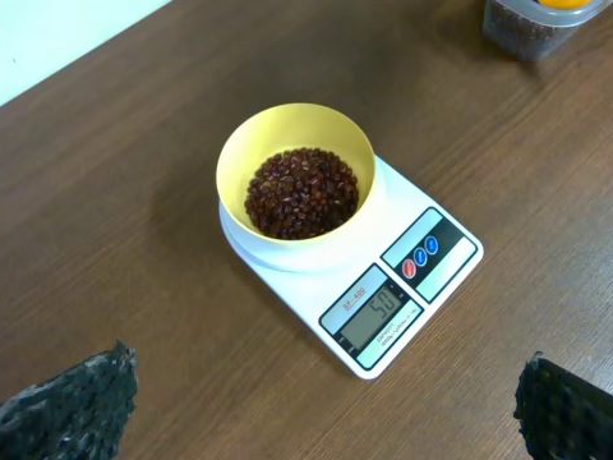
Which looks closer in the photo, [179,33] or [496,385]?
[496,385]

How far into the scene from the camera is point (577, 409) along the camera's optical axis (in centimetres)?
7.4

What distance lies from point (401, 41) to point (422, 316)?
12.64 inches

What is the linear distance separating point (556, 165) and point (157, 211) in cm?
38.8

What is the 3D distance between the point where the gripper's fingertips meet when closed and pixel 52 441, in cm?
5.3

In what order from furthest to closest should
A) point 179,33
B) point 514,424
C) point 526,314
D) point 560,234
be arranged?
point 179,33 > point 560,234 > point 526,314 > point 514,424

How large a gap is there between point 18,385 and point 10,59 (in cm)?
33.2

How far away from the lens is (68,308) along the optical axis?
14.60 inches

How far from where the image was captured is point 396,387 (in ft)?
1.05

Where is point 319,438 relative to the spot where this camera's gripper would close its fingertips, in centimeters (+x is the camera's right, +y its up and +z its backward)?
(0.5, -12.3, -21.5)

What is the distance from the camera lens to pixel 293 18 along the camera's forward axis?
50.0 centimetres

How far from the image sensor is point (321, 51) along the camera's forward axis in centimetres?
47.4

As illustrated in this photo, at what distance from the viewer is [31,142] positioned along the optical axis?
45.2 cm

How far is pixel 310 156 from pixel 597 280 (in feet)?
0.88

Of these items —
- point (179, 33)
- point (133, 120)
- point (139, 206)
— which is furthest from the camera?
point (179, 33)

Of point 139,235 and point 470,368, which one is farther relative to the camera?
point 139,235

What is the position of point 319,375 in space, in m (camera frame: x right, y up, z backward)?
(0.011, -0.115, -0.329)

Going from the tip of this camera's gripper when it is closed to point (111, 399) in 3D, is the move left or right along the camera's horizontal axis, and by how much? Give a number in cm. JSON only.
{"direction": "left", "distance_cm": 4.6}

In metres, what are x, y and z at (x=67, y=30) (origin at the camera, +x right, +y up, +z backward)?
(-0.262, 0.220, -0.470)

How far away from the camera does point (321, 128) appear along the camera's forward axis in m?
0.34

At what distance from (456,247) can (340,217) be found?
0.341 ft

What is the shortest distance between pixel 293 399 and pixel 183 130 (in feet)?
0.95

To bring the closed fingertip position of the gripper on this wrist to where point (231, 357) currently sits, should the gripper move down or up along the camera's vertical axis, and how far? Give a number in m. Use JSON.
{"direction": "down", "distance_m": 0.069}

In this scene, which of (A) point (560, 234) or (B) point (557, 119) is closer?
(A) point (560, 234)

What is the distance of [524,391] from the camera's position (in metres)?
0.10

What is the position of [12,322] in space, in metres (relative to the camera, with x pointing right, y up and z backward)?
(-0.252, -0.080, -0.370)

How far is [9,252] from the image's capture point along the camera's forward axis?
1.308 feet
